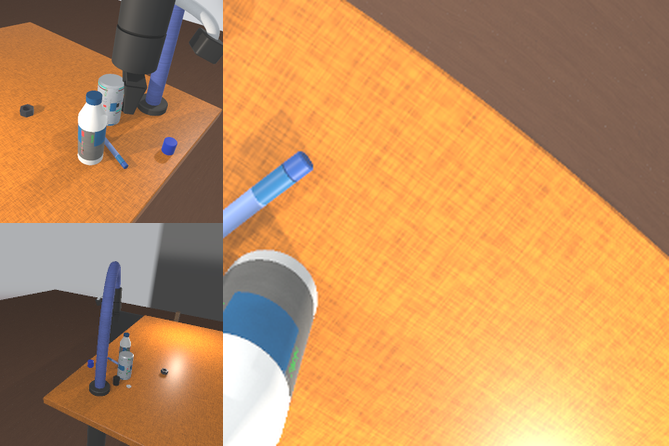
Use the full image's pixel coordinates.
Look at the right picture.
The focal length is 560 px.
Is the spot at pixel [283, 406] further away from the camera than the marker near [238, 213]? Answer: No.
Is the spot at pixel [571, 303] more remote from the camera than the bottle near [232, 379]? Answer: Yes.
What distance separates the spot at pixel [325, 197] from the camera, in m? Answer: 0.296
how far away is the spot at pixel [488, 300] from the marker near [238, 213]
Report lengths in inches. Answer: 5.9
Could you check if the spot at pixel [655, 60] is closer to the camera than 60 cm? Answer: No.
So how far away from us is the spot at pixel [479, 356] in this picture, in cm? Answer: 33.4
